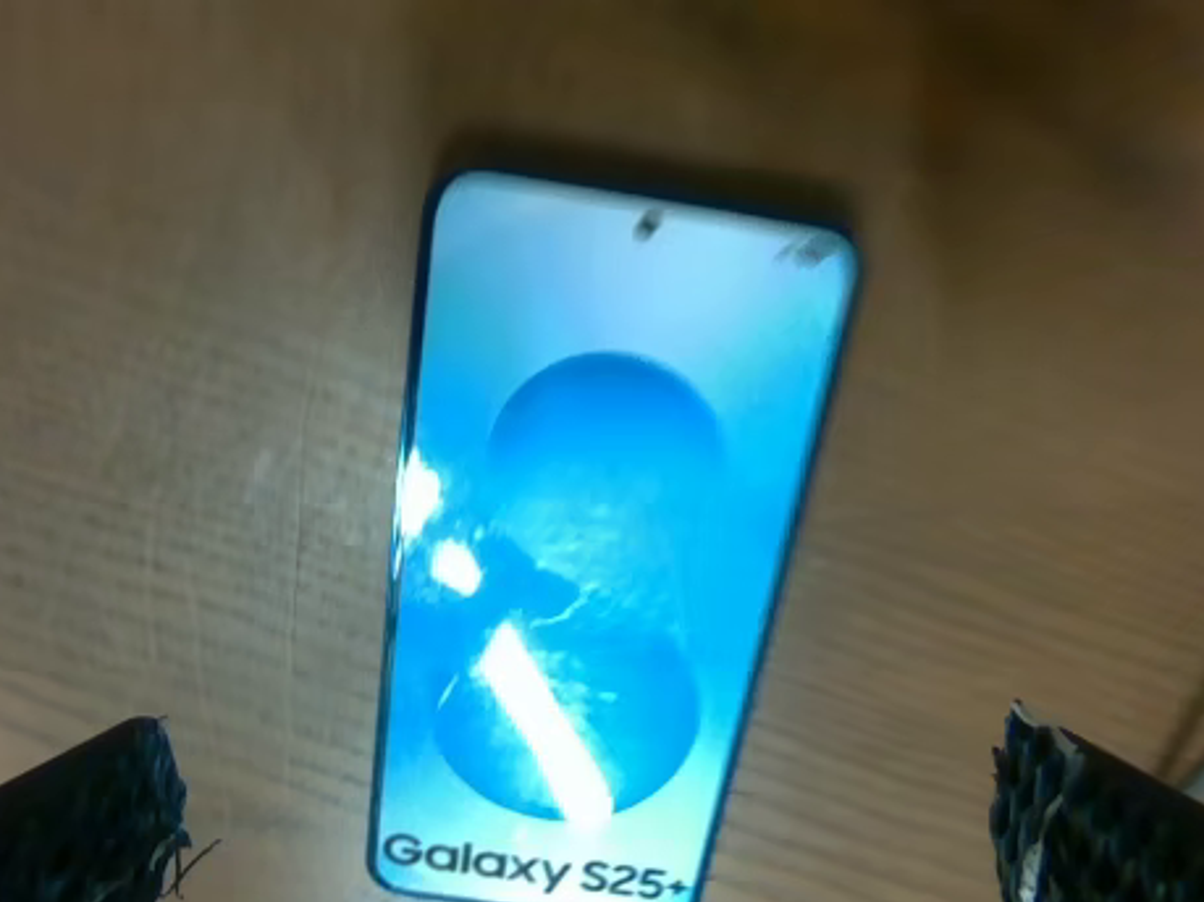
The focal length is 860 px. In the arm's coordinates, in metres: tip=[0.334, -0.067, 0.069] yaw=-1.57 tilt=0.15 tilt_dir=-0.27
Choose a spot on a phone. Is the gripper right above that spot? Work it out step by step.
Phone: pixel (633, 315)
Where the gripper would land: (578, 548)
Error right in the picture ≈ 0.009 m
Error up in the picture ≈ 0.043 m
Picture right, in the arm's axes = (cos(yaw), sin(yaw)) = (cos(-1.57), sin(-1.57)) = (0.001, -1.000)
Picture up, in the arm's axes = (-sin(yaw), cos(yaw)) = (1.000, 0.001)
Move = error right × picture right + error up × picture up = 0.009 × (0.001, -1.000) + 0.043 × (1.000, 0.001) = (0.043, -0.009) m
Target = tip + move = (0.334, -0.067) + (0.043, -0.009) = (0.377, -0.076) m
Distance to move = √(0.043² + (-0.009)²) = 0.044 m
Lined up (within 0.02 m)? 0.044 ≥ 0.02, so no
